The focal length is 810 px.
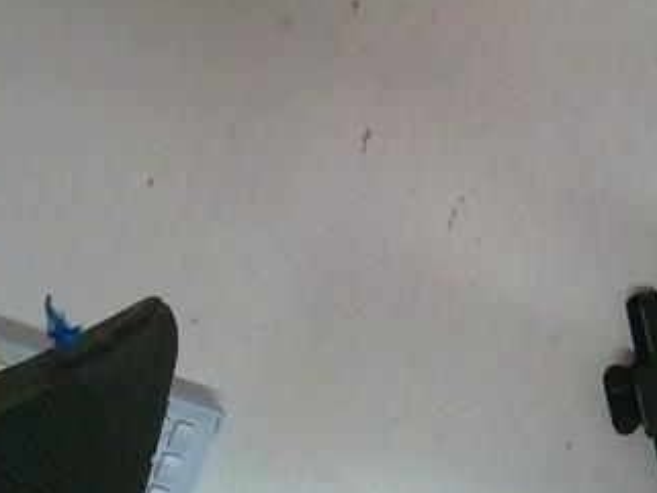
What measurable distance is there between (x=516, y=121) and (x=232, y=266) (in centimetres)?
15.8

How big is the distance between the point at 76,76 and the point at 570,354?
0.263 metres

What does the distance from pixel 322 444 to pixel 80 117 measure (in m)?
0.173

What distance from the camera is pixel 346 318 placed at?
0.367 m

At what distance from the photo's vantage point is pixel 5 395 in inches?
4.12

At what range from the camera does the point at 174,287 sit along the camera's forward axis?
0.347 meters

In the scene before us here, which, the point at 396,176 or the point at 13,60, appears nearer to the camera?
the point at 13,60

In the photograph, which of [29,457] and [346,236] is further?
[346,236]

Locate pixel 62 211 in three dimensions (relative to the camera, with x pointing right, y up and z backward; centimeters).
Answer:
(-10.5, 1.4, -33.6)

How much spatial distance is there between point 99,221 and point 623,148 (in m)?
0.262

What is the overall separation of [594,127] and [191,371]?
0.234 meters

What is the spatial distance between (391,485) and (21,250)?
0.188m

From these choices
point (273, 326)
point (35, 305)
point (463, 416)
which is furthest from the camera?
point (463, 416)

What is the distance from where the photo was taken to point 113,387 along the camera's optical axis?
127mm

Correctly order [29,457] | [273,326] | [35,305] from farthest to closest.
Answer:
[273,326]
[35,305]
[29,457]

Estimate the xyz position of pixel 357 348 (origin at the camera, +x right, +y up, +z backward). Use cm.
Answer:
(1.4, -4.6, -36.8)

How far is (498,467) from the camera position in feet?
1.266

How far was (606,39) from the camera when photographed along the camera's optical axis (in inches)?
16.18

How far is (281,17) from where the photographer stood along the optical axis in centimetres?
36.3

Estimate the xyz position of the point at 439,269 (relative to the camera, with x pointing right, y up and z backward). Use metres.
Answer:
(0.053, -0.011, -0.380)

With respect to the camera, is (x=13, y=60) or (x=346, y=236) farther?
(x=346, y=236)

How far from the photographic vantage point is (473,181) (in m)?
0.387

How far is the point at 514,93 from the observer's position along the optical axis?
395mm
